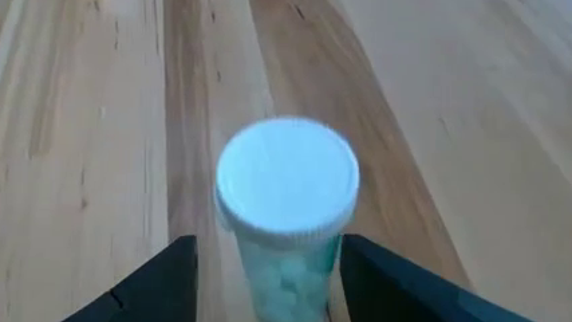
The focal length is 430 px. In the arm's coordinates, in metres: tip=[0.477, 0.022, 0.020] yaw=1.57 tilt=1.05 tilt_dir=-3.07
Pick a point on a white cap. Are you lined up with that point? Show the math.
White cap: pixel (287, 226)
Spot straight below the gripper: (276, 252)
Offset right in the image ≈ 0.002 m
Offset up in the image ≈ -0.015 m (as if seen from straight overhead; perspective puts the point's pixel above the landing spot)
Image right, in the arm's axes = (cos(yaw), sin(yaw)) = (cos(1.57), sin(1.57)) = (0.001, 1.000)
Image up, in the arm's axes = (-sin(yaw), cos(yaw)) = (-1.000, 0.001)
Move = offset right × image right + offset up × image up = 0.002 × (0.001, 1.000) + (-0.015) × (-1.000, 0.001) = (0.015, 0.002) m
New position = tip + move = (0.477, 0.022) + (0.015, 0.002) = (0.492, 0.024) m
Length of the move = √(0.015² + 0.002²) = 0.015 m
Lined up (within 0.02 m)? 0.015 < 0.02, so yes
